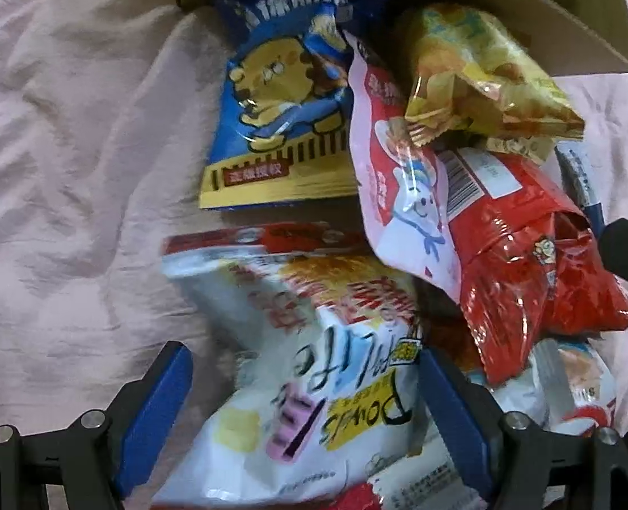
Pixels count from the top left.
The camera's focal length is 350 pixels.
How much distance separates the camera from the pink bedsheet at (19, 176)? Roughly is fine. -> roughly 0.11 m
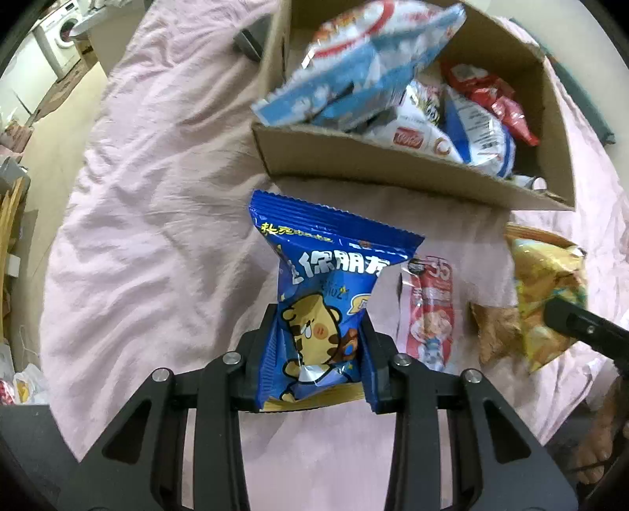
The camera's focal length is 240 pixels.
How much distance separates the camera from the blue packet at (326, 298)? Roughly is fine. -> roughly 0.09 m
